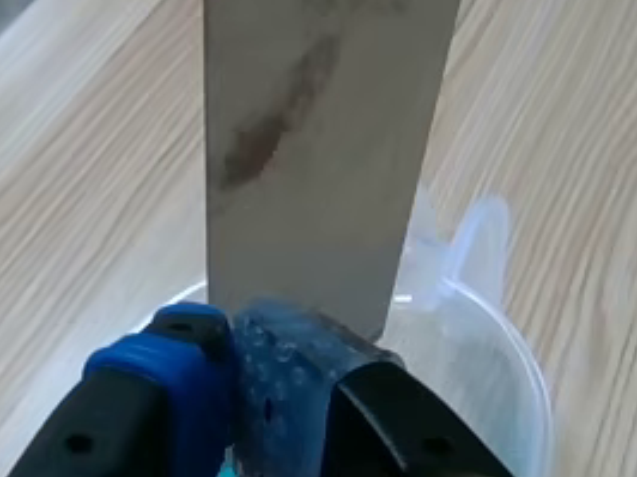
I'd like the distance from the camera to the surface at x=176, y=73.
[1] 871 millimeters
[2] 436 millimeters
[2] 436 millimeters
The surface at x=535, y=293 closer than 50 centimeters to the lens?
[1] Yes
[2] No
[1] Yes
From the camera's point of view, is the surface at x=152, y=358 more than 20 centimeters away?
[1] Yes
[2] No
[2] No
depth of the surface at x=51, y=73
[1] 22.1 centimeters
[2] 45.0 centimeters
[2] 45.0 centimeters
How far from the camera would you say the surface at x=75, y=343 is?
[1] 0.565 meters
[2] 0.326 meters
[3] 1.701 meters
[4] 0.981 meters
[2] 0.326 meters
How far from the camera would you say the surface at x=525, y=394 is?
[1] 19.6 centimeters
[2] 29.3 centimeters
[1] 19.6 centimeters
